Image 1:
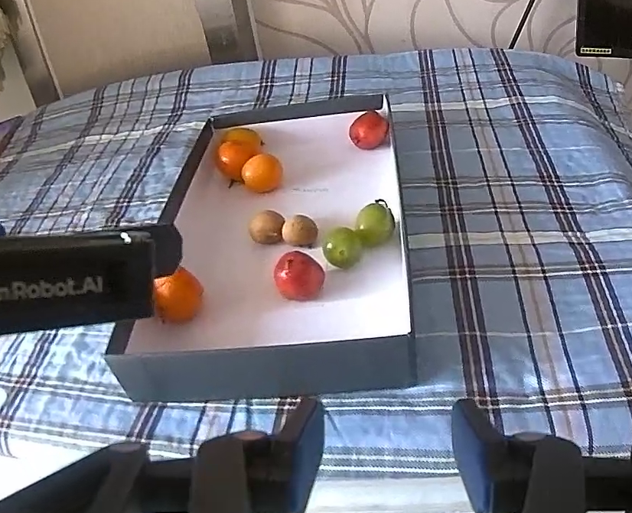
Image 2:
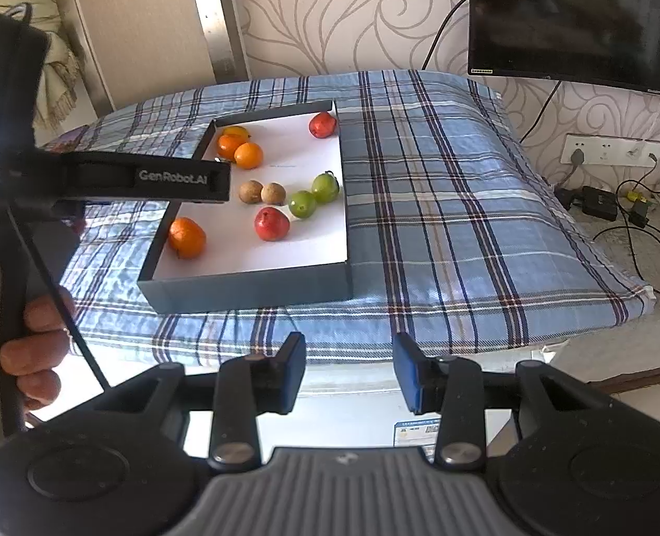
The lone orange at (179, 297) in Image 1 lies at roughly 13.9 inches from the camera.
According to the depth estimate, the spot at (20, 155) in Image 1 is 26.5 inches from the camera.
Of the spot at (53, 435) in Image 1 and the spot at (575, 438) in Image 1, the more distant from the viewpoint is the spot at (53, 435) in Image 1.
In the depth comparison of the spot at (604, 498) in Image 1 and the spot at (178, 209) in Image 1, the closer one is the spot at (604, 498) in Image 1.
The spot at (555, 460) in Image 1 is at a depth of 3.1 inches.
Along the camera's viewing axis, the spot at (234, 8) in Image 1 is 28.6 inches out.
